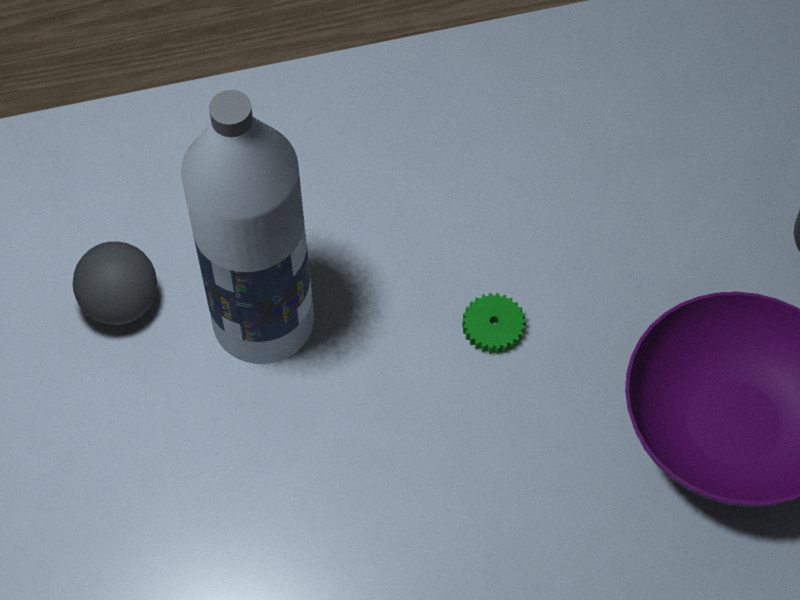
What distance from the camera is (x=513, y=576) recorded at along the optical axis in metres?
1.368

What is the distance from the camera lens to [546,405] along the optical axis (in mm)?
1442

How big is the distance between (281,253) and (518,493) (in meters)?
0.282

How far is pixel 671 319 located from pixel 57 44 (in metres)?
1.316

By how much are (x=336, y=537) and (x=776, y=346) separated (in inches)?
15.89

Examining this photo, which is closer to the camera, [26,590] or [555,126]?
[26,590]

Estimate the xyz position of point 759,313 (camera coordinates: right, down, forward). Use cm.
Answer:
(30.2, 1.1, 144.0)

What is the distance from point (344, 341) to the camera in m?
1.473

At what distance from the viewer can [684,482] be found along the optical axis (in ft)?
4.420

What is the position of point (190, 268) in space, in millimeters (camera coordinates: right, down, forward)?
(-185, -28, 1510)

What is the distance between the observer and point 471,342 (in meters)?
1.466

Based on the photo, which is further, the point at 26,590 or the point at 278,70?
the point at 278,70

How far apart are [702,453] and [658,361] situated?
85 mm

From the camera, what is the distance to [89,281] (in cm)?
143.0

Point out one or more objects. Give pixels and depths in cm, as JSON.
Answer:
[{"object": "bowl", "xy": [722, 397], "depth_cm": 144.0}, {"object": "gear", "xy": [497, 332], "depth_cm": 146.4}]

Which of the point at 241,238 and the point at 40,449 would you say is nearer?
the point at 241,238

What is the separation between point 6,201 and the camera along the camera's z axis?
1546mm

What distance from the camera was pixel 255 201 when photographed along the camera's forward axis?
125.6 centimetres
